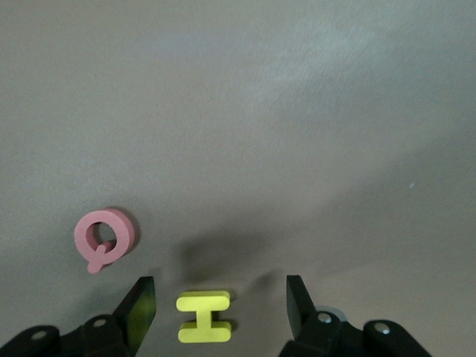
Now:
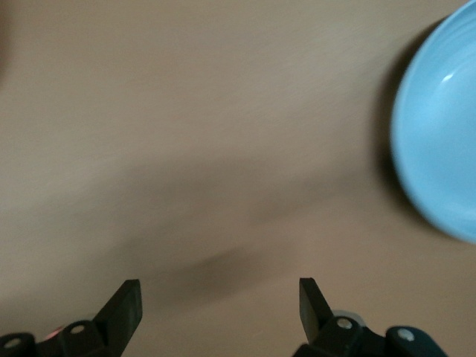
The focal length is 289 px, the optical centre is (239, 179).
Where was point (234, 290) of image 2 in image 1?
[364, 118]
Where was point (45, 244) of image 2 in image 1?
[58, 79]
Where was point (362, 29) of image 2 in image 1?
out of view
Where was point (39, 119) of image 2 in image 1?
out of view
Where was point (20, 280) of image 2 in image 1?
[23, 145]
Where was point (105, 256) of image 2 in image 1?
[153, 86]
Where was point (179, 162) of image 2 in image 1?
out of view
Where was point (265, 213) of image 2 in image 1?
out of view
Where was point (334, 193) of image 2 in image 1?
out of view
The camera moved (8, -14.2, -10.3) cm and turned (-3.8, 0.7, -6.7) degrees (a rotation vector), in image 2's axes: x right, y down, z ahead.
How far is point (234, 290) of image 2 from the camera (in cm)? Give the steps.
In image 1: (364, 118)
Lens distortion: small
Without the rotation = (364, 118) rotated by (3.8, -0.7, 6.7) degrees = (369, 113)
Shift in y = 113 - 290 = -177 px
Pixels from centre = 113 - 179 = -66 px
Depth = (focal length * move down - pixels from centre * move ahead) / shift = (289 * (-14.2) - (-66) * (-10.3)) / (-177) = (-4103.8 - 679.8) / (-177) = -4783.6 / (-177) = 27.0 cm
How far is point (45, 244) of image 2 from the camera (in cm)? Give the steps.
In image 1: (58, 79)
Lens distortion: small
Without the rotation = (58, 79) rotated by (3.8, -0.7, 6.7) degrees = (62, 35)
Shift in y = 35 - 244 = -209 px
Pixels from centre = 35 - 179 = -144 px
Depth = (focal length * move down - pixels from centre * move ahead) / shift = (289 * (-14.2) - (-144) * (-10.3)) / (-209) = (-4103.8 - 1483.2) / (-209) = -5587 / (-209) = 26.7 cm
